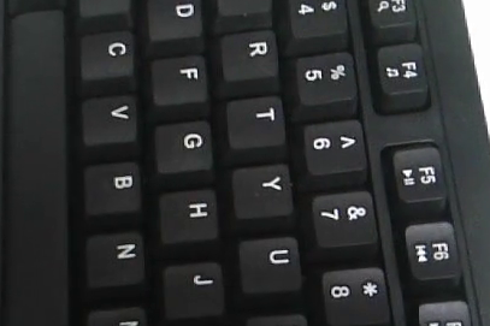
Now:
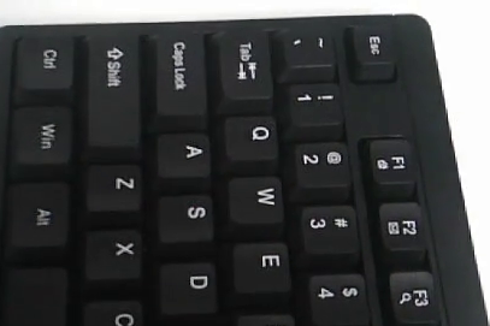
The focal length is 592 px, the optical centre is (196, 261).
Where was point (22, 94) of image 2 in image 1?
out of view
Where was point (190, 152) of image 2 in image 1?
out of view
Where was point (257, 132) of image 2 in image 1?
out of view
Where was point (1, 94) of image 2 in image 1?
out of view
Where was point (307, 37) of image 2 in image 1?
out of view
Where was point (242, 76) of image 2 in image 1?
out of view
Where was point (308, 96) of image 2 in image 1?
out of view
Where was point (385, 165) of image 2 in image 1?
out of view
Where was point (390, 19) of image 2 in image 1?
out of view
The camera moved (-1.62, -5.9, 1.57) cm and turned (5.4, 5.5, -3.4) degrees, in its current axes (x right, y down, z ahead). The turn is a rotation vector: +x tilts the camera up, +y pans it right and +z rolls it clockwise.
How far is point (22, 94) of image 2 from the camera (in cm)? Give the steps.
Match in image 1: out of view, so can't triangulate
Depth by eye ≈ 17.2 cm
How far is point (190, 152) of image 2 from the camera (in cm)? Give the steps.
Match in image 1: out of view, so can't triangulate
Depth by eye ≈ 16.6 cm
